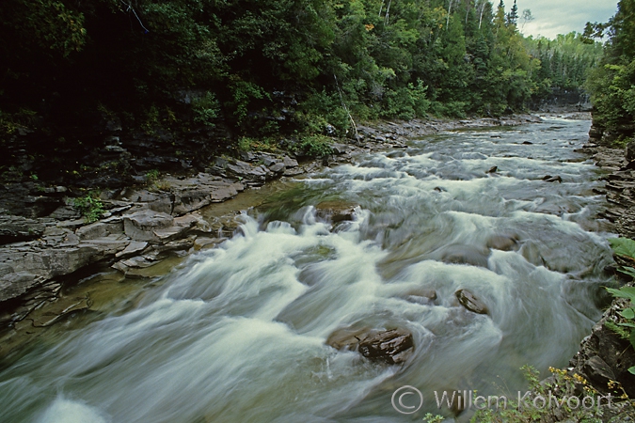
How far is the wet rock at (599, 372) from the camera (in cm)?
225.6
